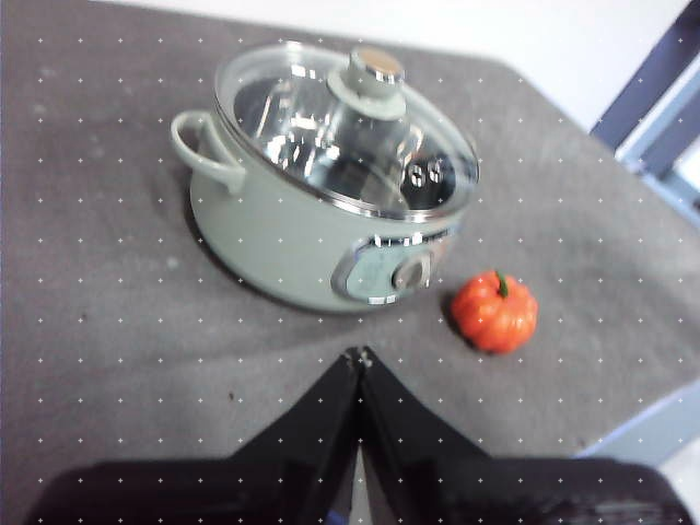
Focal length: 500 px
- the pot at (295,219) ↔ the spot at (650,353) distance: 47.7 cm.
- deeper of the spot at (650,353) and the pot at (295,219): The spot at (650,353).
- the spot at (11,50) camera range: 54.2 cm.
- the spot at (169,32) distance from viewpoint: 69.6 cm.
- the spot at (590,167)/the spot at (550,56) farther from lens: The spot at (550,56).
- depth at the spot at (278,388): 38.7 cm.
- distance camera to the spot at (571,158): 91.8 cm.
